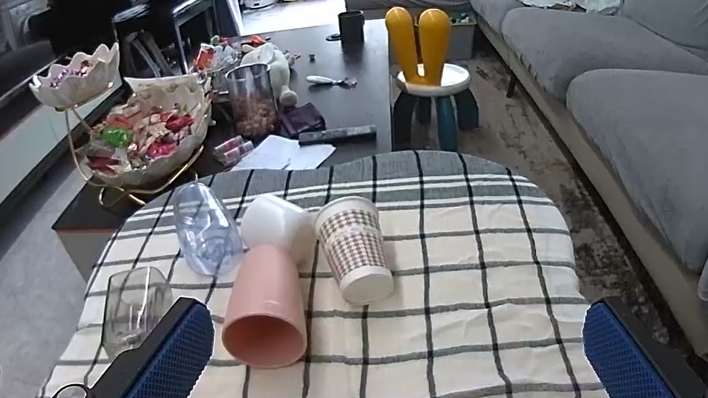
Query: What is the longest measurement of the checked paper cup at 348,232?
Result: 10 centimetres.
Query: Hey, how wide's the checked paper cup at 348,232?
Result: 5 centimetres.
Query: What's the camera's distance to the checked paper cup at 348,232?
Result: 42 centimetres.
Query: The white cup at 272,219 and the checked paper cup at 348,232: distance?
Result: 9 centimetres.
